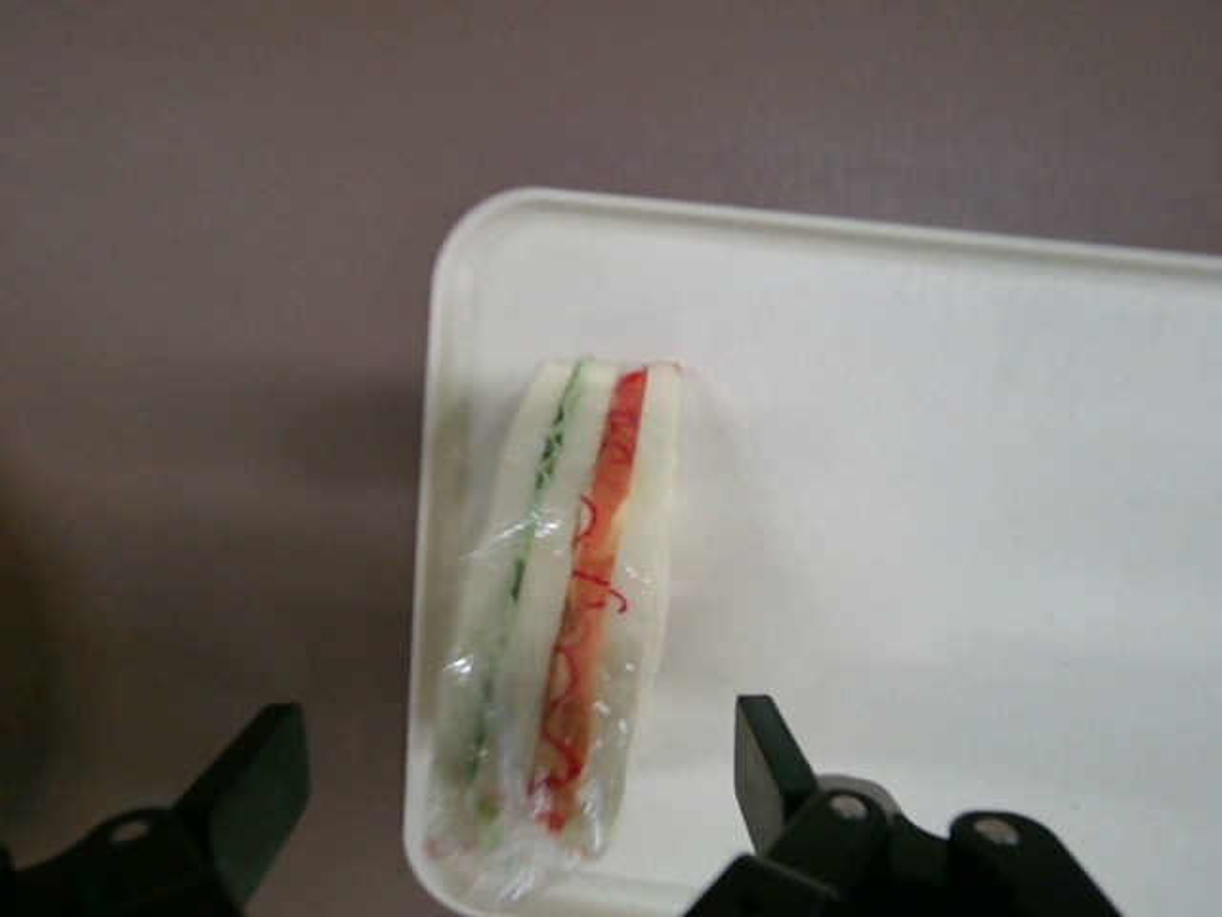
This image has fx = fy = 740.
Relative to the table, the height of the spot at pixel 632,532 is 0.055 m.
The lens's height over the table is 0.255 m.
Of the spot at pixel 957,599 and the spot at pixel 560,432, the spot at pixel 560,432 is higher.
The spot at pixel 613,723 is 0.080 m above the table.
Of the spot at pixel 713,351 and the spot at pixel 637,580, the spot at pixel 713,351 is lower.
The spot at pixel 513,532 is 0.057 m above the table.
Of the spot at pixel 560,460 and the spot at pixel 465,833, the spot at pixel 560,460 is lower.
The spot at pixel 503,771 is 0.085 m above the table.
